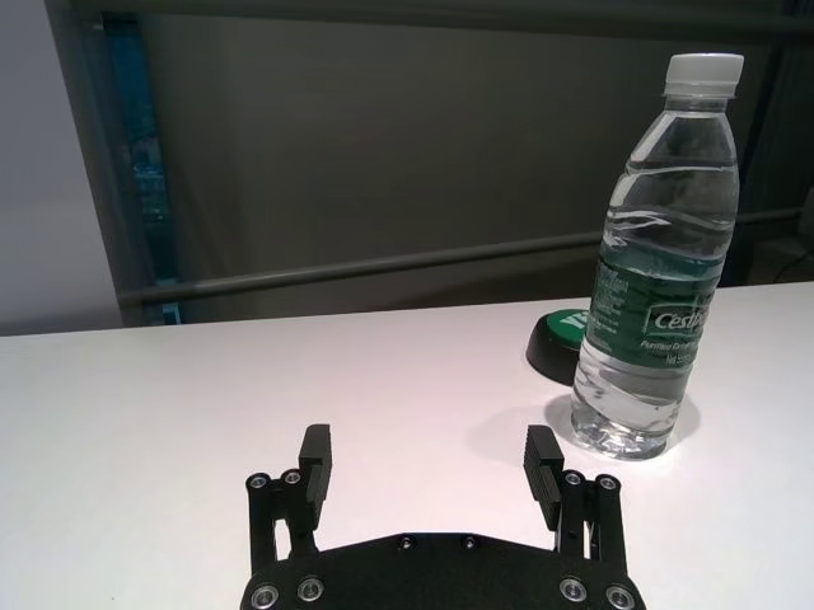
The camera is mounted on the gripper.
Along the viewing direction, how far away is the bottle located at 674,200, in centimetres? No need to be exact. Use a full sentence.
Looking through the camera, the bottle located at 674,200 is about 26 cm away.
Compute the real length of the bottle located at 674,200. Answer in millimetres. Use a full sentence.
The real-world length of the bottle located at 674,200 comes to approximately 233 mm.
